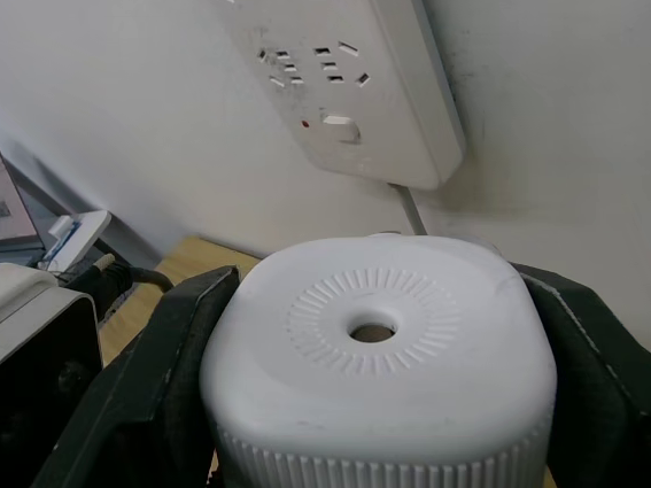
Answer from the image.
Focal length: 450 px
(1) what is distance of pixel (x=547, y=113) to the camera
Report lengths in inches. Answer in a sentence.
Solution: Pixel (x=547, y=113) sits 6.6 in from the camera.
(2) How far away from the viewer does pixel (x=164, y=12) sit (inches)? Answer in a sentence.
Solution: Pixel (x=164, y=12) sits 10.5 in from the camera.
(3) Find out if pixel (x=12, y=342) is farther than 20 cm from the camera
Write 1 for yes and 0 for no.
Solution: 0
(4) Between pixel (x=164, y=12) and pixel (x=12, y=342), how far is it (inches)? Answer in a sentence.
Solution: As the crow flies, pixel (x=12, y=342) to pixel (x=164, y=12) is 9.4 in.
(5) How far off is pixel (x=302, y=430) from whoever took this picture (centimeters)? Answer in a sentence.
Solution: The camera is separated from pixel (x=302, y=430) by 6.2 cm.
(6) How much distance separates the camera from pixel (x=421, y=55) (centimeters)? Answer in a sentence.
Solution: Pixel (x=421, y=55) appears at a camera distance of 15.4 cm.
